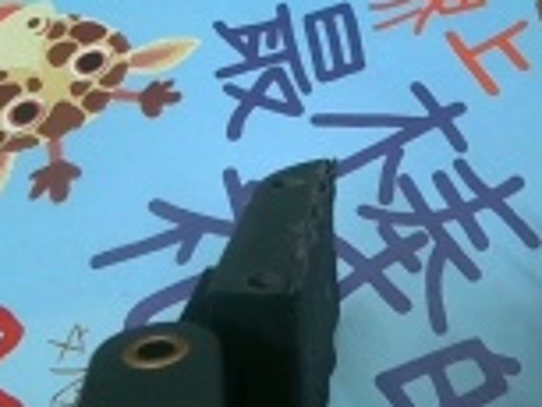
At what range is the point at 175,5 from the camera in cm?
15.5

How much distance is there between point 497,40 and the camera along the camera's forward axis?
13.3cm

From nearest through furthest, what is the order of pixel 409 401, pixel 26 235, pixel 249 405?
pixel 249 405
pixel 409 401
pixel 26 235

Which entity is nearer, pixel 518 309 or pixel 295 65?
pixel 518 309

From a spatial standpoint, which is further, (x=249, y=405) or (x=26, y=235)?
(x=26, y=235)

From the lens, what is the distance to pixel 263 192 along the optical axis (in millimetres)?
88

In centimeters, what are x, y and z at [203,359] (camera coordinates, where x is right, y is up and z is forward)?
(-0.5, -1.3, 6.7)

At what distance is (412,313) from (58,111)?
0.247ft

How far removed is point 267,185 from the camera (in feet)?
0.297

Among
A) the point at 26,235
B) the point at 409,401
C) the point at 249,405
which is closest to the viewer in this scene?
the point at 249,405

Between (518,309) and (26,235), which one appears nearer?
(518,309)

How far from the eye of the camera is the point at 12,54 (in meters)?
0.156

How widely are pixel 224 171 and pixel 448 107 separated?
1.53 inches

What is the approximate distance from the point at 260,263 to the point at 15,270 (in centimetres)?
6.8

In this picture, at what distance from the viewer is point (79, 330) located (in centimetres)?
12.1

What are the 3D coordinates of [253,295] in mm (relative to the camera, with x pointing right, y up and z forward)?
(-1, -8, 70)

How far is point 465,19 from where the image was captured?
0.452ft

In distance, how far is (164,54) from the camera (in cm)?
14.8

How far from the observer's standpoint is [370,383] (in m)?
0.106

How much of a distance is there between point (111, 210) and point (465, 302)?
2.35 inches

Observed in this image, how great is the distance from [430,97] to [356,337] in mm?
45

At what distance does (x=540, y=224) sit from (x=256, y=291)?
60 millimetres

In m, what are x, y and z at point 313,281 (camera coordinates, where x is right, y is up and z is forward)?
(0.005, -0.008, 0.079)
